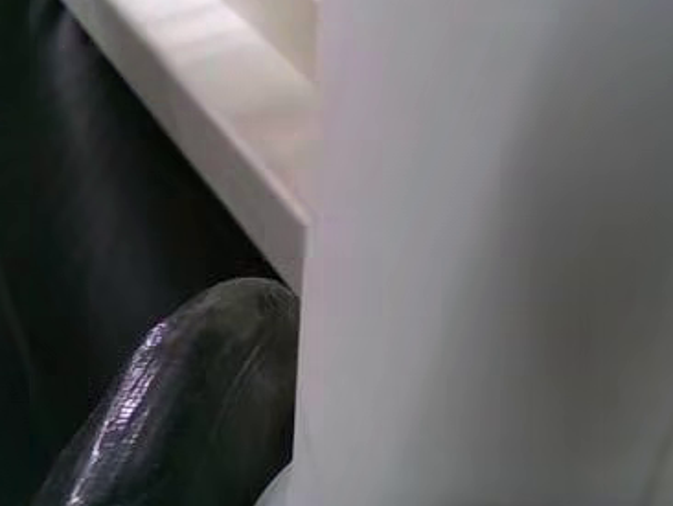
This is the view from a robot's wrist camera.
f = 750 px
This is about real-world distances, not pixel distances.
The spot at pixel (227, 368) to the spot at pixel (633, 194), how far?
Approximately 0.042 m.

The spot at pixel (65, 477) to the spot at pixel (574, 276), how far?
Approximately 0.058 m.

The spot at pixel (409, 212) to the spot at pixel (70, 459), how far?
Approximately 0.044 m.

Report the depth value at the spot at pixel (574, 276).
Approximately 0.044 m.

What depth does the camera see the spot at pixel (633, 194) at?
Approximately 0.040 m.

